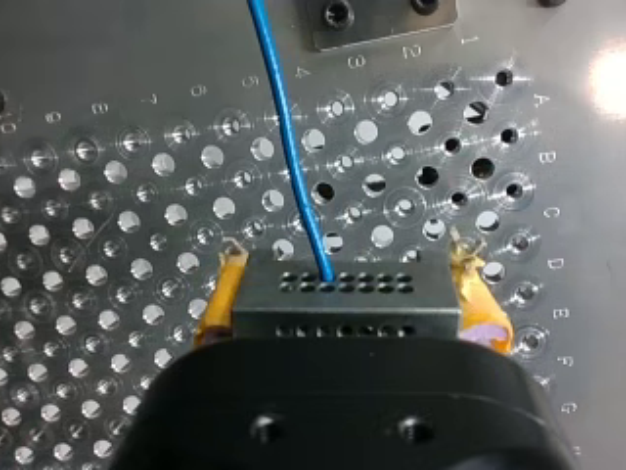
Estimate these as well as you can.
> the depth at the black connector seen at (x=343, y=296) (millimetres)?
Maybe 113 millimetres.
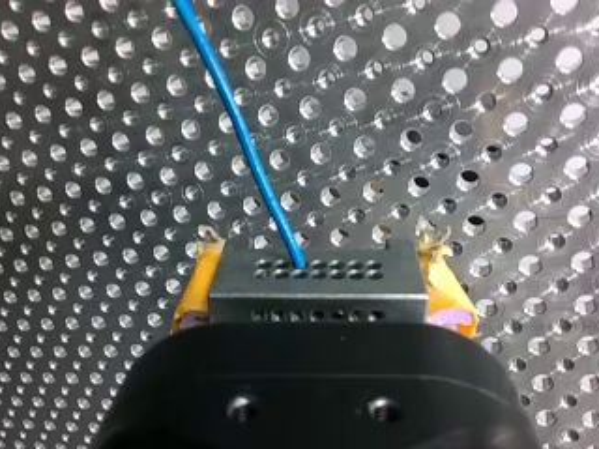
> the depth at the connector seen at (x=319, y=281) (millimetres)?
Maybe 113 millimetres.
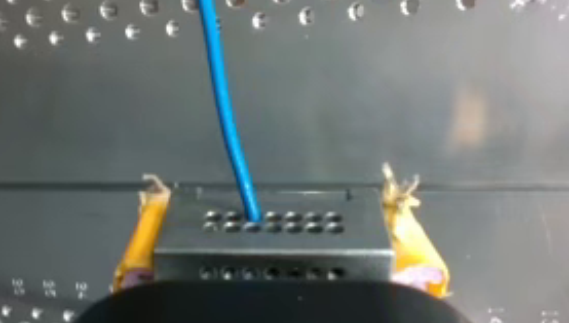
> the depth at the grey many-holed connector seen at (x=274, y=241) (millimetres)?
Maybe 110 millimetres.
